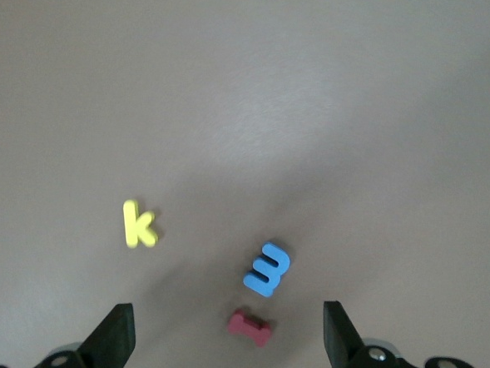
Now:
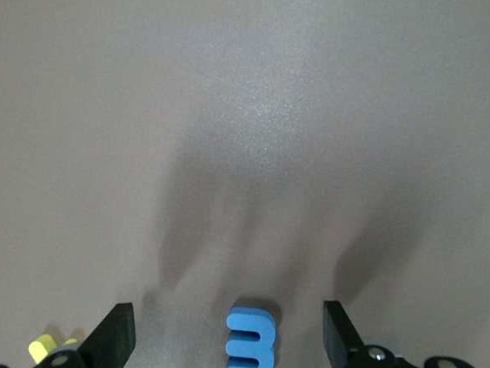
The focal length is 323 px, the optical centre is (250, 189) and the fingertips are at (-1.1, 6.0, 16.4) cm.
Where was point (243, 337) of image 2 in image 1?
[267, 261]
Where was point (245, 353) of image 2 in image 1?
[265, 271]
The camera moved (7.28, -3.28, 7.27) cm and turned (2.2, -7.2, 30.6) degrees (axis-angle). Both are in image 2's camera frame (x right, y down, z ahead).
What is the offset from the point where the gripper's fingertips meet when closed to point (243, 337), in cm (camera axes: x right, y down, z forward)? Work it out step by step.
In image 1: (267, 261)
Lens distortion: small
Corrected for the turn = (267, 261) rotated by (-2.2, 7.2, -30.6) degrees = (346, 245)
Parallax in x = 346 − 243 = 103 px
Pixels from centre = 346 − 250 = 96 px
Depth = (focal length × move right − pixels from centre × move ahead) / parallax = (323 × 7.28 − 96 × 7.27) / 103 = (2351.44 − 697.92) / 103 = 1653.52 / 103 = 16.1 cm
Right of the camera = (x − centre x) × depth / focal length = (243 − 250) × 16.1 / 323 = -0.3 cm
Down from the camera = (y − centre y) × depth / focal length = (337 − 189) × 16.1 / 323 = 7.4 cm
From the fingertips = (right, down, depth) − fingertips = (-0.3, 7.4, 16.1) − (-1.1, 6.0, 16.4) = (0.8, 1.4, -0.3) cm
Would closing now pinch that exact spot? maybe
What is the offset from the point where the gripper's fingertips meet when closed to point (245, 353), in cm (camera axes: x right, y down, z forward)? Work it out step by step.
In image 1: (265, 271)
Lens distortion: small
Corrected for the turn = (265, 271) rotated by (-2.2, 7.2, -30.6) degrees = (349, 255)
Parallax in x = 349 − 245 = 104 px
Pixels from centre = 349 − 250 = 99 px
Depth = (focal length × move right − pixels from centre × move ahead) / parallax = (323 × 7.28 − 99 × 7.27) / 104 = (2351.44 − 719.73) / 104 = 1631.71 / 104 = 15.7 cm
Right of the camera = (x − centre x) × depth / focal length = (245 − 250) × 15.7 / 323 = -0.2 cm
Down from the camera = (y − centre y) × depth / focal length = (353 − 189) × 15.7 / 323 = 8.0 cm
From the fingertips = (right, down, depth) − fingertips = (-0.2, 8.0, 15.7) − (-1.1, 6.0, 16.4) = (0.9, 2.0, -0.7) cm
Would closing now pinch that exact spot? no
